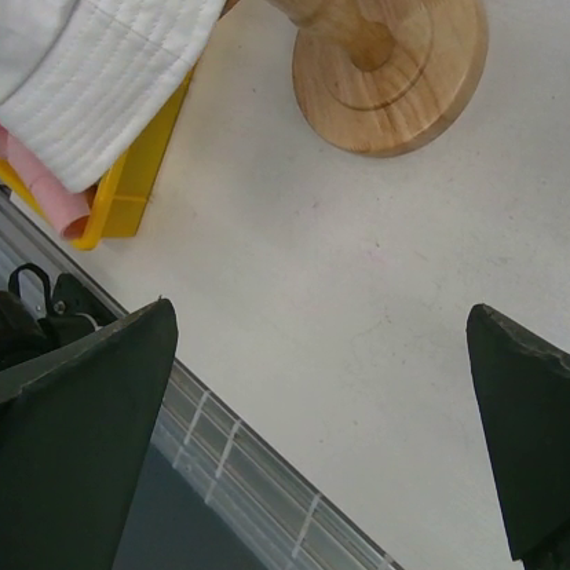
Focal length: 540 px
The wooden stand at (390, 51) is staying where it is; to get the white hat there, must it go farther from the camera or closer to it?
Farther

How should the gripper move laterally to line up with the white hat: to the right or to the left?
Left

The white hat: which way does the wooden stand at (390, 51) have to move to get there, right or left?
Left

